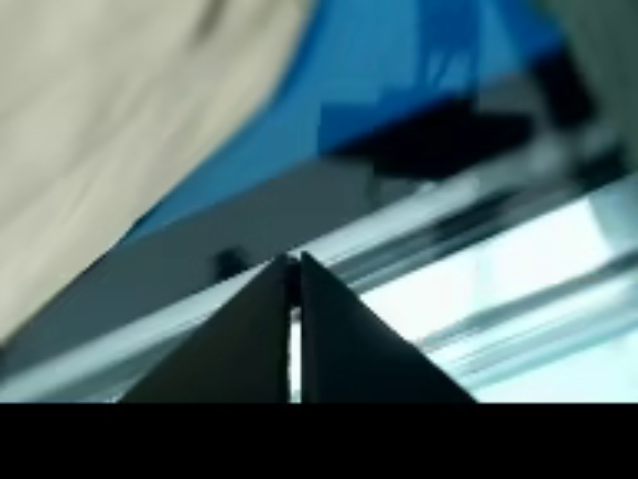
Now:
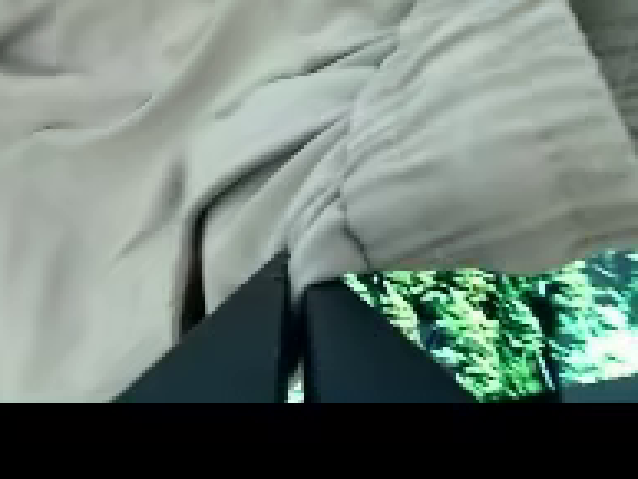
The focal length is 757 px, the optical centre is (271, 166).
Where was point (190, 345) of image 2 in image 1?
on the gripper
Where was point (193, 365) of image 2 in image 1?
on the gripper
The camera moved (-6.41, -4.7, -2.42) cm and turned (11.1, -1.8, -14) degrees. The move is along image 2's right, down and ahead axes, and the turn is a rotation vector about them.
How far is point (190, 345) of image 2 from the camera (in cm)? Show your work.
In image 1: it moves with the camera, so can't triangulate
Depth by eye ≈ 14.1 cm
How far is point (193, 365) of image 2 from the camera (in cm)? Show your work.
In image 1: it moves with the camera, so can't triangulate
Depth by eye ≈ 13.3 cm
